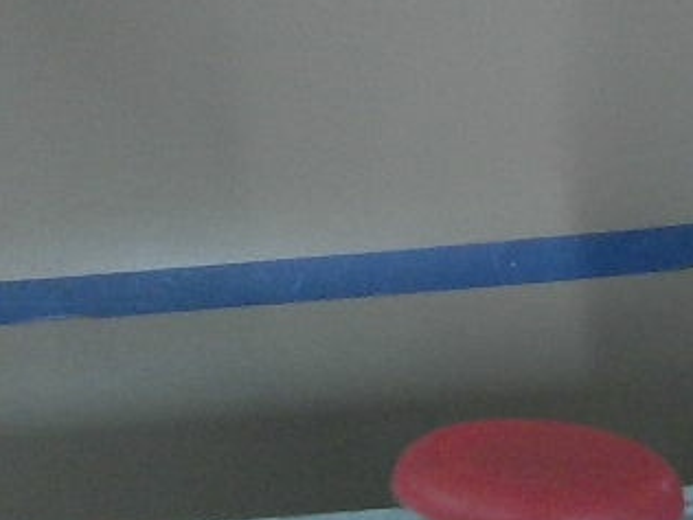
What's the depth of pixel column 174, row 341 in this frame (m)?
0.241 metres
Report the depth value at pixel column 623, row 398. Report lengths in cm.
22.4 centimetres
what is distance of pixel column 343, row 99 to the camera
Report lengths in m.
0.233 metres
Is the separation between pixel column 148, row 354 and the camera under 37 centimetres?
yes
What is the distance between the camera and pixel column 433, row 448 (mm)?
148 millimetres
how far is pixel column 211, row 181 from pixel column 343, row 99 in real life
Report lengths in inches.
1.4 inches
